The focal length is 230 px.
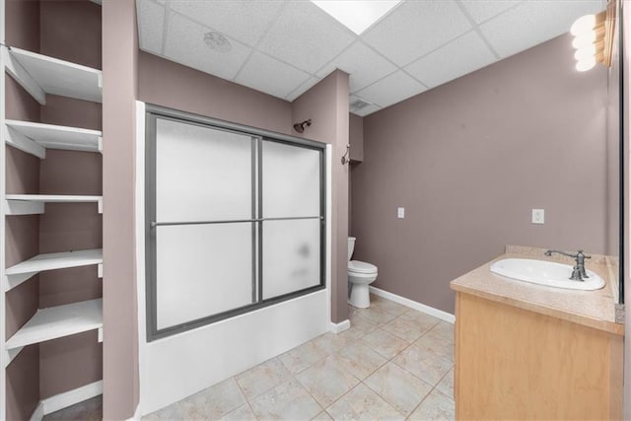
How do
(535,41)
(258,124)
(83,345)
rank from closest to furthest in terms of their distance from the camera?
1. (83,345)
2. (535,41)
3. (258,124)

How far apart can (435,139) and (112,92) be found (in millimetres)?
2709

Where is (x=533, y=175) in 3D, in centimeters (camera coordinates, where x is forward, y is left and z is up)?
(190, -179, 28)

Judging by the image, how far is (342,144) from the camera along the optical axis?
7.45ft

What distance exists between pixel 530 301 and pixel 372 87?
2.36 meters

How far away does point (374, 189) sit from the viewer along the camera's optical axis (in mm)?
3188

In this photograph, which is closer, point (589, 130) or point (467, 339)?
point (467, 339)

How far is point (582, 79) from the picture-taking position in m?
1.67

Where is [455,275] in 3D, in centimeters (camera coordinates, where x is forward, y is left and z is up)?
(238, -144, -67)

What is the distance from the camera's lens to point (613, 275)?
4.16 feet

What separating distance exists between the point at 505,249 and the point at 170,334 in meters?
2.69

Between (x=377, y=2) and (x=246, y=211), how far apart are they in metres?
1.69

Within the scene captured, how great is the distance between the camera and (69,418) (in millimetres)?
1338

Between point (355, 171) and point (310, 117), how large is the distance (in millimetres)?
1174

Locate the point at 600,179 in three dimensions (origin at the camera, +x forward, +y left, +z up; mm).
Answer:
(1607, -1987, 213)

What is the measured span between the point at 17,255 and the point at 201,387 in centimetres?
124

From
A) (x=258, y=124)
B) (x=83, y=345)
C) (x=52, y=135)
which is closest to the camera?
(x=52, y=135)

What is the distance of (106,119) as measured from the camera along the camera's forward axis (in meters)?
1.17

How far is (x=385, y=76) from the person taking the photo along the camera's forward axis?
2.34 m

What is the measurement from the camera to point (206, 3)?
151cm

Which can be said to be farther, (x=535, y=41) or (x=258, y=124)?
(x=258, y=124)

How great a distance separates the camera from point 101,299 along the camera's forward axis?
151 cm
